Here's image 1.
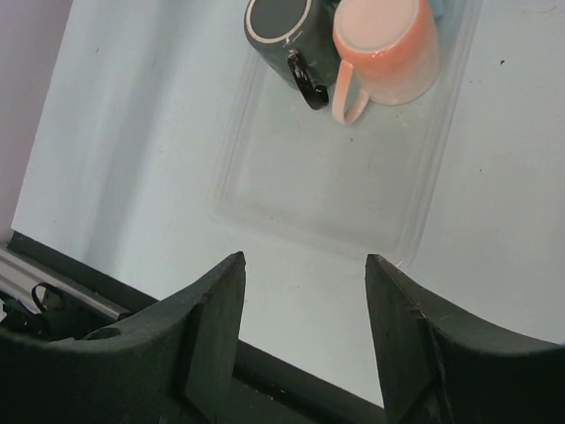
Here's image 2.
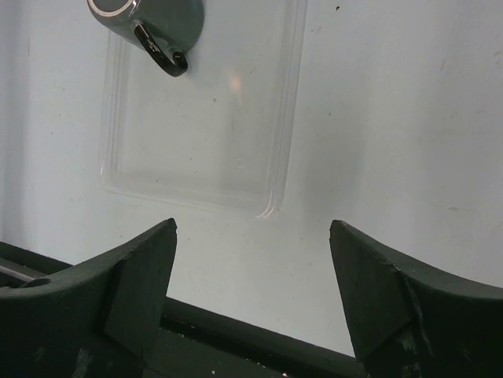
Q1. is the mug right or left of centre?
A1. Left

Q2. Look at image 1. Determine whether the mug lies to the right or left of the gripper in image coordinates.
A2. Right

